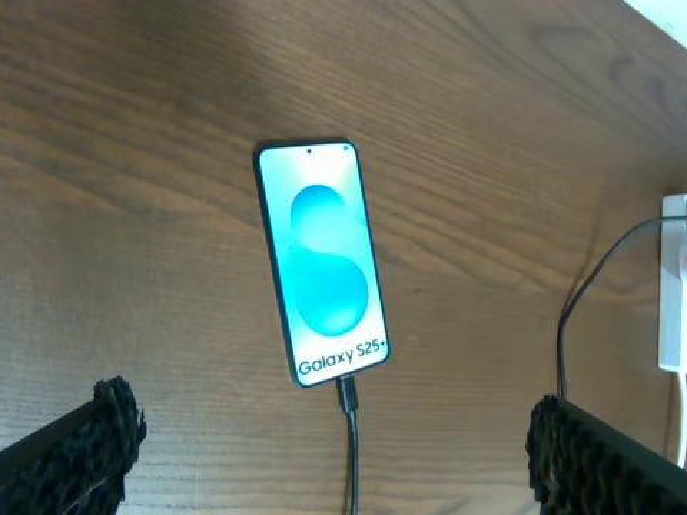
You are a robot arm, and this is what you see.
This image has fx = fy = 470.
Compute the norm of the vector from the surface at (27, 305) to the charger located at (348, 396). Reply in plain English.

Straight-line distance, the surface at (27, 305) to the charger located at (348, 396): 19.9cm.

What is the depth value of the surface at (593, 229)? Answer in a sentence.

From the viewpoint of this photo, the surface at (593, 229) is 48.8cm away.

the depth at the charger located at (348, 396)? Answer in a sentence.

Relative to the camera, the charger located at (348, 396) sits at a depth of 31.9cm.

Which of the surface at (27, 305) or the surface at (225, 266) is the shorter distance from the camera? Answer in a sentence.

In the depth comparison of the surface at (27, 305) and the surface at (225, 266), the closer one is the surface at (27, 305).

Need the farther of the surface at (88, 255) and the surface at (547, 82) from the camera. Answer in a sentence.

Comparing how far the surface at (88, 255) and the surface at (547, 82) are from the camera, the farther is the surface at (547, 82).

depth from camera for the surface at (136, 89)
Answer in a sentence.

The surface at (136, 89) has a depth from the camera of 26.2cm.

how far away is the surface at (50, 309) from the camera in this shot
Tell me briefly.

The surface at (50, 309) lies at roughly 23.7cm from the camera.

